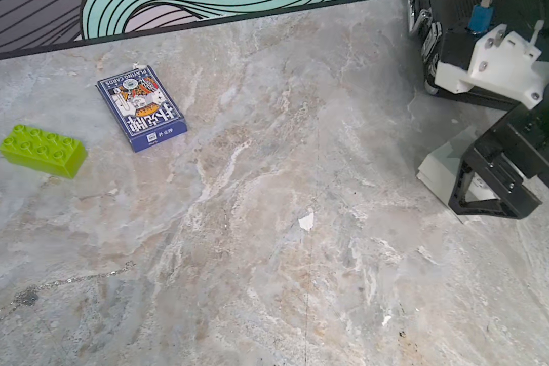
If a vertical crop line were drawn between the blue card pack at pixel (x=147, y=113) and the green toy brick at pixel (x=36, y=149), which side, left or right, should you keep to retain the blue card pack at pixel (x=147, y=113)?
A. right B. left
A
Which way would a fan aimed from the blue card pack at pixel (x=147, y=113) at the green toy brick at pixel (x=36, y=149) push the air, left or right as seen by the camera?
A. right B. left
B
